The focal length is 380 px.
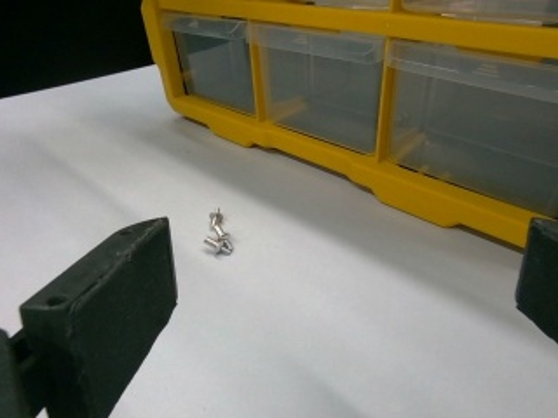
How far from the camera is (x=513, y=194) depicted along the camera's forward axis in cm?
20.6

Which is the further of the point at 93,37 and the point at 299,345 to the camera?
the point at 93,37

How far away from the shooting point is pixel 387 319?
180 mm

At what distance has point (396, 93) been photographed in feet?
0.754

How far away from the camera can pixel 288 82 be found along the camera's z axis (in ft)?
0.967

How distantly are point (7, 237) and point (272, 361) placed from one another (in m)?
0.200

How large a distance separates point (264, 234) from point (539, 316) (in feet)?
0.571

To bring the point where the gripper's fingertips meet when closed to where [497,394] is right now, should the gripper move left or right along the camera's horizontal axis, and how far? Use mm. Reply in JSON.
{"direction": "right", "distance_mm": 69}

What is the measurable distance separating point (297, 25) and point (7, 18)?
0.997 m

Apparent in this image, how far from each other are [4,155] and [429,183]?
36.9 cm

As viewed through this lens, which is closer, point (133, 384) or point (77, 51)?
point (133, 384)

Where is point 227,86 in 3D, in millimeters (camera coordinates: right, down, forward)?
(-46, -112, 351)

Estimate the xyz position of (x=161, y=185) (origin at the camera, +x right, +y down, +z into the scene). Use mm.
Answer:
(-90, -18, 302)

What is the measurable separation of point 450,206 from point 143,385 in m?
0.187

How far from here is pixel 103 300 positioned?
0.224 feet

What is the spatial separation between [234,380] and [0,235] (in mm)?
198

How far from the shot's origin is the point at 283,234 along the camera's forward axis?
0.790ft

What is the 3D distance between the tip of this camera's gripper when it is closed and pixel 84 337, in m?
0.070

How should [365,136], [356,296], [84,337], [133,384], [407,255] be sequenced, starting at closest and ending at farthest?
[84,337] → [133,384] → [356,296] → [407,255] → [365,136]

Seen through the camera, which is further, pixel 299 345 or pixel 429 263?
pixel 429 263

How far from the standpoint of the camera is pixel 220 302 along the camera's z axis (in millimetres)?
200

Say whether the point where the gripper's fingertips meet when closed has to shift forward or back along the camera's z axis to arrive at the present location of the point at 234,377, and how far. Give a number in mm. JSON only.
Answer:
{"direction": "forward", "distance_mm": 53}

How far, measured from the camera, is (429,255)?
21.3 cm

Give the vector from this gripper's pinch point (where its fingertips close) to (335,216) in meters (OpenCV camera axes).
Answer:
(0.020, -0.001, 0.140)

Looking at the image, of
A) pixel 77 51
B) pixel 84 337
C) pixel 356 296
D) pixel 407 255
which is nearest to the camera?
pixel 84 337

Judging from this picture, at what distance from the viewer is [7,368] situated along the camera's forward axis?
56 millimetres

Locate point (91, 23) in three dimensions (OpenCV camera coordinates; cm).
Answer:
(-49.4, -49.3, 104.5)
